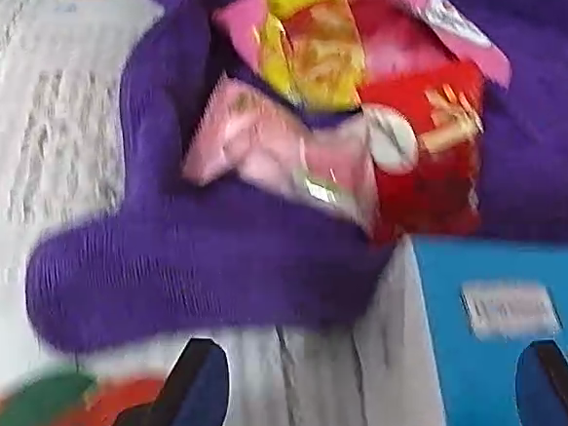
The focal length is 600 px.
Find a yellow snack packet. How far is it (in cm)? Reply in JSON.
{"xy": [309, 43], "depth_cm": 22.1}
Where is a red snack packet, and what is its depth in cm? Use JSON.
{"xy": [422, 123], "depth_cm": 19.4}
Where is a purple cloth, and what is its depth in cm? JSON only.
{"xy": [227, 254], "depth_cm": 16.7}
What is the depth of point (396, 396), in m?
0.160
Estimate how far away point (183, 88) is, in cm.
20.6
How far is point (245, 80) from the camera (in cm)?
24.2
